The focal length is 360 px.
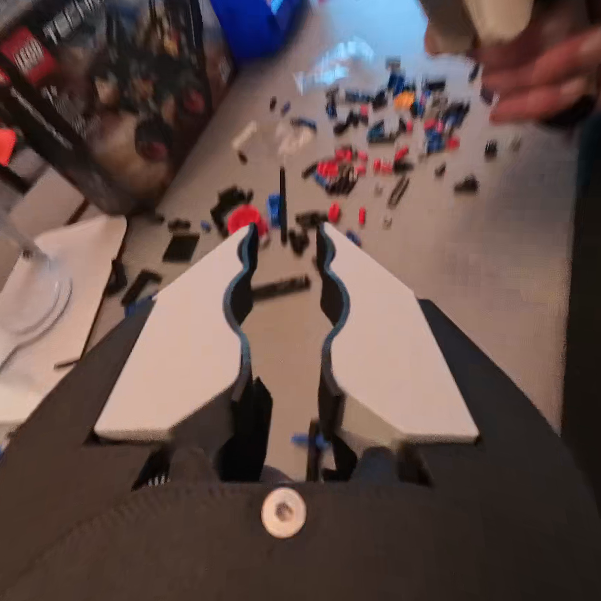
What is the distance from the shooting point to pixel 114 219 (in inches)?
15.67

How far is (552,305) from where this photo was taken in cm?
21.1

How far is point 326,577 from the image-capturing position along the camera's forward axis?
1.86 inches

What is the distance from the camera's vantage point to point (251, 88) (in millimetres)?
436

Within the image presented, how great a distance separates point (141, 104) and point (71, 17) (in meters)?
0.087

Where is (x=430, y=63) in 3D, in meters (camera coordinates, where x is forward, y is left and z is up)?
(0.340, -0.129, 0.240)

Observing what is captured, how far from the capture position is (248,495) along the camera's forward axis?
0.177 ft

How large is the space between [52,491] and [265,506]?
1.31 inches

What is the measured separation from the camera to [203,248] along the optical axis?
33.0cm

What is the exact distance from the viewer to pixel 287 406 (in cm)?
23.8

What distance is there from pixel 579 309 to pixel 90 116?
0.386 meters

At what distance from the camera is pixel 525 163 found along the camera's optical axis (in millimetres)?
256

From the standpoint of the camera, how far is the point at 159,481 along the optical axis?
6.6cm

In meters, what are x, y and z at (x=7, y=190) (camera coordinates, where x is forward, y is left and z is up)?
(2.271, 1.999, 0.761)

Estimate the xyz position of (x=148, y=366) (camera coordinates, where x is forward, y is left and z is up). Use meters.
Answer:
(0.076, 0.032, -0.013)

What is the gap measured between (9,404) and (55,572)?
36.2 centimetres

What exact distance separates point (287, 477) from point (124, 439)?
17.5cm
